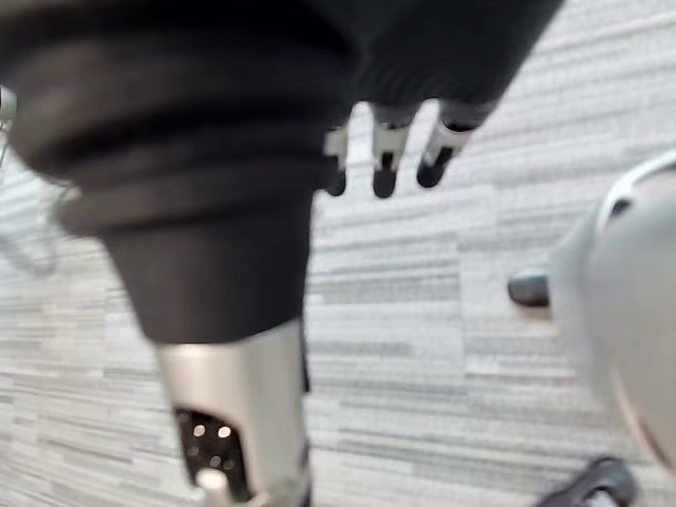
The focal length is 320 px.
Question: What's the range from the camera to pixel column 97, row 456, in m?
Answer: 0.790 m

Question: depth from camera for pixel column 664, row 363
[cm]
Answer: 18.1 cm

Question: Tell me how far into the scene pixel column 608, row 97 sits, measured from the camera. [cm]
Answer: 47.1 cm

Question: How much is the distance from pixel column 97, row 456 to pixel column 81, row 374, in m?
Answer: 0.212 m

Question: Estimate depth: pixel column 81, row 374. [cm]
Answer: 84.8 cm

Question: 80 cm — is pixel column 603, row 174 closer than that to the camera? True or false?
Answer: true

